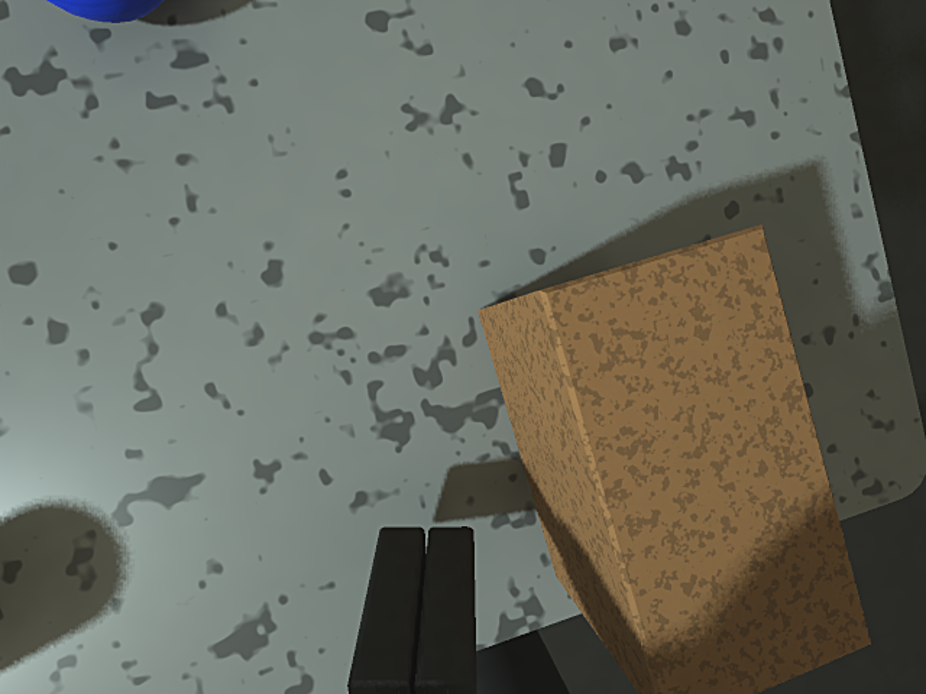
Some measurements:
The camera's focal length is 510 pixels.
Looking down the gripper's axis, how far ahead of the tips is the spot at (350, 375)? 2.9 cm
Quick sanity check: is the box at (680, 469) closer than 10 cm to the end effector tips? yes
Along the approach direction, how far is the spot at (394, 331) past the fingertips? 3.5 cm
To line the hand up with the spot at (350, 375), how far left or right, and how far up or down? left 2.2 cm; up 3.2 cm
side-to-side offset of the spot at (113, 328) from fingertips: left 7.9 cm
